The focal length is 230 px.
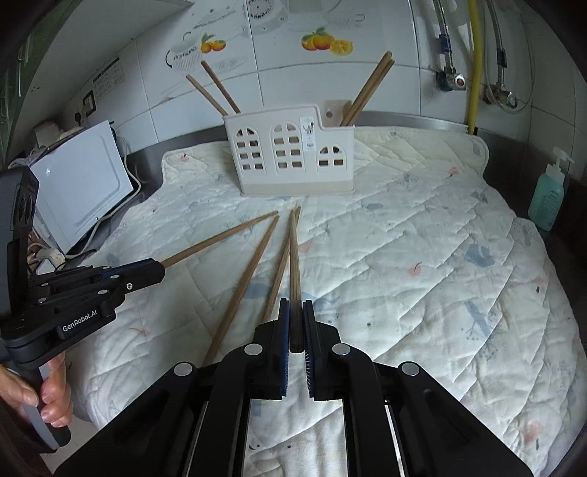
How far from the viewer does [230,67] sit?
14.00 inches

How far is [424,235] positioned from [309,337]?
8.77 inches

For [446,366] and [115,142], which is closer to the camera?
[446,366]

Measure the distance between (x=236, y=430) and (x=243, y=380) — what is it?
2.0cm

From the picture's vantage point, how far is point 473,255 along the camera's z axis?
0.201 m

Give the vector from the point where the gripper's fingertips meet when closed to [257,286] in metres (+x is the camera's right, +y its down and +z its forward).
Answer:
(-0.036, -0.001, 0.088)

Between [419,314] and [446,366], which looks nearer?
[446,366]

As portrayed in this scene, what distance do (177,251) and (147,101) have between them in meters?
0.493

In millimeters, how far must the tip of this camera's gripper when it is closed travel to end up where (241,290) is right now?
96

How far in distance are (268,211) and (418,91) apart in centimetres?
38.9

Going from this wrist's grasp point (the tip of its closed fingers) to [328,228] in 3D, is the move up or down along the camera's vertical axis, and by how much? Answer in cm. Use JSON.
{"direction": "up", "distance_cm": 6.3}

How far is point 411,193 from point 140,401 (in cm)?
38.9

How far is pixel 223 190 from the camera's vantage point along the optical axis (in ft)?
1.345

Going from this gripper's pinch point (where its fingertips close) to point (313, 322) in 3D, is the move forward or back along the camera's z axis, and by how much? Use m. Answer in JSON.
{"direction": "back", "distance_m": 0.030}

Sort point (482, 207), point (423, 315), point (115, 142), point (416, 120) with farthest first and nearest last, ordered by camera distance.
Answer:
point (115, 142) → point (416, 120) → point (482, 207) → point (423, 315)

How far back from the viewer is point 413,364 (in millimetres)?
65

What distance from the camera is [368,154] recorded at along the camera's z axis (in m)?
0.405

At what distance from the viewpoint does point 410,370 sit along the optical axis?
0.206 ft

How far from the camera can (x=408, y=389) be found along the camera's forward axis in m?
0.055

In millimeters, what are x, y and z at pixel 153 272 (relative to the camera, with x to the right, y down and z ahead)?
(-114, 19, 159)

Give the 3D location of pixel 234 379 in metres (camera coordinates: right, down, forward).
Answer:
(-0.019, 0.042, 0.063)

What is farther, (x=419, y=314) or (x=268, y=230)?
(x=268, y=230)

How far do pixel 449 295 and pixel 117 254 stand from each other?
0.461 meters

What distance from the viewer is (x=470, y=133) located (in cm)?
31.3

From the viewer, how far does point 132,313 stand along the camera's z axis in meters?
0.205

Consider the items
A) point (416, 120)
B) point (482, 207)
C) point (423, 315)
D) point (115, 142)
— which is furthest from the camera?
point (115, 142)

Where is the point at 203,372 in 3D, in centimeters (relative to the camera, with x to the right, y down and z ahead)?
(-3.3, 4.5, 7.0)
